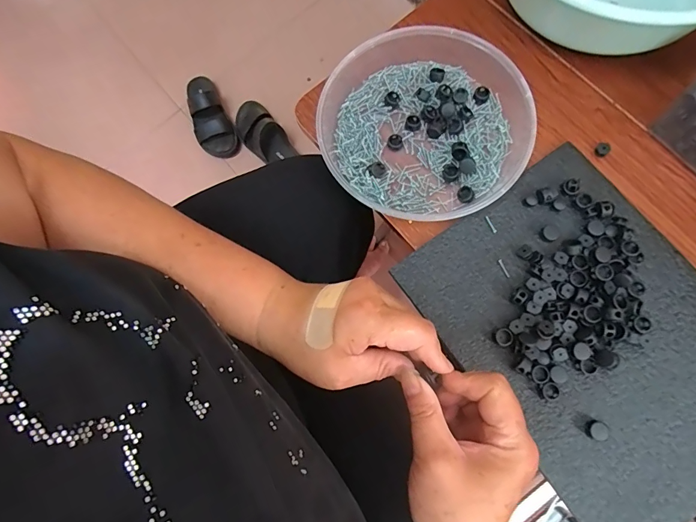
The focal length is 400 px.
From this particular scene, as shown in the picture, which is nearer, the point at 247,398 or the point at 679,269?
the point at 247,398

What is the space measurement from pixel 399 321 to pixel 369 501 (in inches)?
8.37

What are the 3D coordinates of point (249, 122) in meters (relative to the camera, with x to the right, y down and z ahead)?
(-0.261, -0.363, 1.041)

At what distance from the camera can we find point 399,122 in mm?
470

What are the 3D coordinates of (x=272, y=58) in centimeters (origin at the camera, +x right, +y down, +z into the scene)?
(-26.7, -71.2, 139.6)

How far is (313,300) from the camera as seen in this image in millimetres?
261

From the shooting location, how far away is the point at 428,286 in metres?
0.418

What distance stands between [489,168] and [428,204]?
0.079 metres

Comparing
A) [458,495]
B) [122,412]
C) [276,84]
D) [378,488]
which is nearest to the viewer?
[122,412]

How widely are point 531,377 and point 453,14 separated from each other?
0.452m

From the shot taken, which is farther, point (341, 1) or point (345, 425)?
point (341, 1)

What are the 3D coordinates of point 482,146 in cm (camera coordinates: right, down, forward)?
(15.2, -13.0, 45.8)

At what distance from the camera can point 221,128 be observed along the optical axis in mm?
1036

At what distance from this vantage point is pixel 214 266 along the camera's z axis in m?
0.274

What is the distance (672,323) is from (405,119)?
347mm

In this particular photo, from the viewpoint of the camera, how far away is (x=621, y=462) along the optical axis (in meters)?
0.375

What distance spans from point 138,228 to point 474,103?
15.33 inches

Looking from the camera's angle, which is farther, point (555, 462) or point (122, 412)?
point (555, 462)

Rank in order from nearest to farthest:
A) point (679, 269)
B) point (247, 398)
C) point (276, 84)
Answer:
point (247, 398) < point (679, 269) < point (276, 84)

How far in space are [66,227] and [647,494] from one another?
1.712 ft

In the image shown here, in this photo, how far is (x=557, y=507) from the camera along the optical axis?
0.586 metres

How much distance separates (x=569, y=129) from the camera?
468 millimetres

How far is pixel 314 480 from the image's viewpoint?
208 mm
